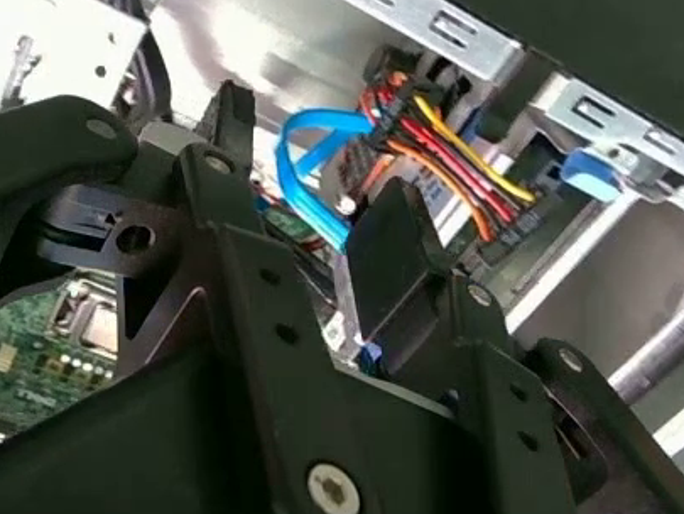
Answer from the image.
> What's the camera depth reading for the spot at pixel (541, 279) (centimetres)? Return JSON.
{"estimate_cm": 23.5}
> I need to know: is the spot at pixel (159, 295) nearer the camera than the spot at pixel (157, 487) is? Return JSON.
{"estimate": false}
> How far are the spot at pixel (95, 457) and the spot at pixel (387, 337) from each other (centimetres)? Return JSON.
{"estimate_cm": 7.7}
